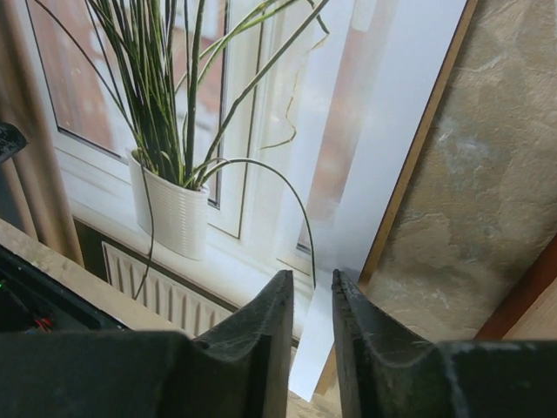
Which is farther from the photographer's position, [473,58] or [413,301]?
[413,301]

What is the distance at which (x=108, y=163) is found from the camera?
0.197m

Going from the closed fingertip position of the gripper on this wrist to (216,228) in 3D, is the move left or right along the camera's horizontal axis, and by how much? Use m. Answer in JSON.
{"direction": "left", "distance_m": 0.043}

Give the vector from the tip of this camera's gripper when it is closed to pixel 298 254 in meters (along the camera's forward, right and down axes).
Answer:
(0.018, -0.004, -0.008)

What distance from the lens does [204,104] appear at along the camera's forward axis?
14.9 centimetres

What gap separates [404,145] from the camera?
11.8 centimetres

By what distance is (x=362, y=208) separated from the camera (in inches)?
5.40

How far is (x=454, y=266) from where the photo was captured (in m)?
0.130

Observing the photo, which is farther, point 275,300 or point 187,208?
point 187,208

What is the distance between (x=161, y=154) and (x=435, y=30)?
12.3 cm

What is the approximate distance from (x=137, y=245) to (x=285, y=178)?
0.118 meters

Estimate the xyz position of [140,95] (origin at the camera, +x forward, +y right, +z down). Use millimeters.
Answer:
(161, -56, -46)

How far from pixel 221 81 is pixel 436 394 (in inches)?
5.16

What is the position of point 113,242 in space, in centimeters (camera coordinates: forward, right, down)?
(23.5, -9.8, 2.0)

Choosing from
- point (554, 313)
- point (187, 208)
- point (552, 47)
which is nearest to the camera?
point (552, 47)

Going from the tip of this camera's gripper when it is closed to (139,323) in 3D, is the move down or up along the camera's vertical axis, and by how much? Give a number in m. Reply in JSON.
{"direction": "down", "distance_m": 0.055}

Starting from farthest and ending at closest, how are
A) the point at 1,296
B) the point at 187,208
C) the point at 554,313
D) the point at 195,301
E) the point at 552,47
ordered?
the point at 1,296
the point at 195,301
the point at 187,208
the point at 554,313
the point at 552,47

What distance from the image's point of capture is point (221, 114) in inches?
5.82

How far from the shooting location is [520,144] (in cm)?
10.0

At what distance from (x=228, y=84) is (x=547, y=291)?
0.419 feet

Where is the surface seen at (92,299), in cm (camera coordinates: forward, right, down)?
(30.5, -14.3, 7.0)

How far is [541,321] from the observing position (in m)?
0.117

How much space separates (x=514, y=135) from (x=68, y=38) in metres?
0.174

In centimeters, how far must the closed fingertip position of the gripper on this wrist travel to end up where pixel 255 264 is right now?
4.3

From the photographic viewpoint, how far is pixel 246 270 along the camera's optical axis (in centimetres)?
18.9

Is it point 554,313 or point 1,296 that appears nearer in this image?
point 554,313

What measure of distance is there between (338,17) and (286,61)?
22 millimetres
